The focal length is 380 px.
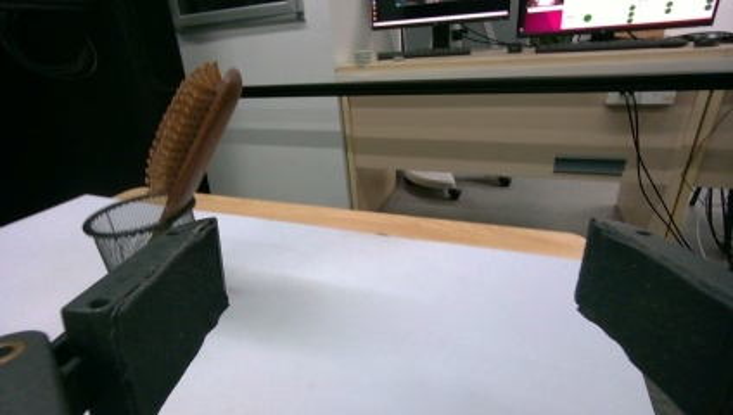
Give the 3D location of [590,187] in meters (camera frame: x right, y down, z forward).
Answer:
(1.206, -0.104, 2.006)

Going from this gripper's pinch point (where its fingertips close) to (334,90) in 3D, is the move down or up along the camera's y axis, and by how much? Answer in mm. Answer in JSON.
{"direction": "up", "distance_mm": 365}

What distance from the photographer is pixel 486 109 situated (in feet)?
4.303

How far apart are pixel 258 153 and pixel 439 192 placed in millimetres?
990

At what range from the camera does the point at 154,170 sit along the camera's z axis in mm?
311

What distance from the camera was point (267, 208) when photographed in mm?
598

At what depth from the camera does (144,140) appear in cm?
146.4

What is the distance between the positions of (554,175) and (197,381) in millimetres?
1331

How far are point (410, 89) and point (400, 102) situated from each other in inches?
14.22

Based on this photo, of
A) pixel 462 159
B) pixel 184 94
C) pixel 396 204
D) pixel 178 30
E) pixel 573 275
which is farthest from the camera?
pixel 396 204

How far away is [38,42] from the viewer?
126.4cm

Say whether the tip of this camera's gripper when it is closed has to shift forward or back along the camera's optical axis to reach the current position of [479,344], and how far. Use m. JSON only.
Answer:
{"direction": "forward", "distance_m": 0.173}

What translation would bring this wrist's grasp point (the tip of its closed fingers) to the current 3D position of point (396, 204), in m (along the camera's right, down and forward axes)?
(0.156, -0.017, 1.885)

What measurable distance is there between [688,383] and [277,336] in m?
0.289

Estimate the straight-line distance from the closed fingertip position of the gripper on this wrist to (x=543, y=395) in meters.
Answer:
0.203

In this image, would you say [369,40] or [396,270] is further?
[369,40]

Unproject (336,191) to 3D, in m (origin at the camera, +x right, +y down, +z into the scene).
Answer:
(-0.129, -0.070, 1.657)

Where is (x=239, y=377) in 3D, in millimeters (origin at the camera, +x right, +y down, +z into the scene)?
(-93, 126, 276)

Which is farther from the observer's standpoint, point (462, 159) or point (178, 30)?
point (178, 30)

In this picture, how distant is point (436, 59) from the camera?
1.398 metres

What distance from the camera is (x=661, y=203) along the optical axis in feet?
3.944

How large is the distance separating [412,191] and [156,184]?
189.4 cm

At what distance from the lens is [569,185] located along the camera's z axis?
2056mm

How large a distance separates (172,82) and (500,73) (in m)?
1.240

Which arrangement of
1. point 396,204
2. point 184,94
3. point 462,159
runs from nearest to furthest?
1. point 184,94
2. point 462,159
3. point 396,204

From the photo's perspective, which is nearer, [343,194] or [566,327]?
[566,327]

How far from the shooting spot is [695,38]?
1.124 m
